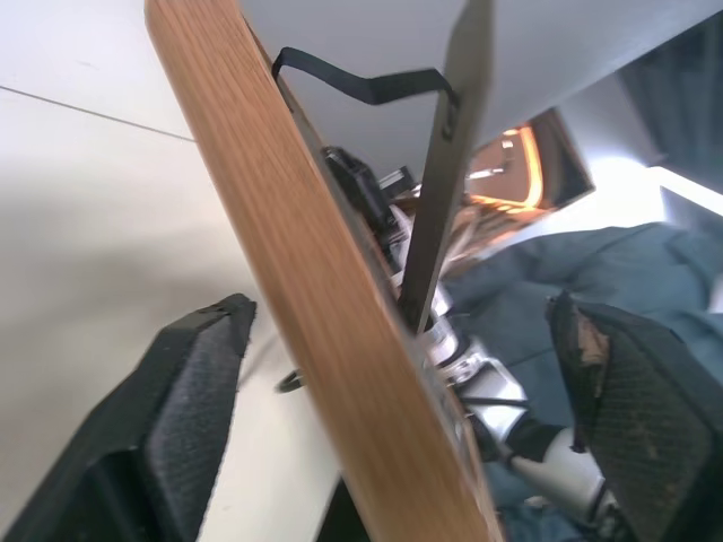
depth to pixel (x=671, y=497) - 6.4 centimeters.
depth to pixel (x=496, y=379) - 40.6 centimeters.
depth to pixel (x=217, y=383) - 8.1 centimeters.
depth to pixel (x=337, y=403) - 8.7 centimeters.
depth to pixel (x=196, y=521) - 7.0 centimeters.
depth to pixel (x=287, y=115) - 10.5 centimeters.
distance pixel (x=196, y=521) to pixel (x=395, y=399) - 3.9 centimeters.
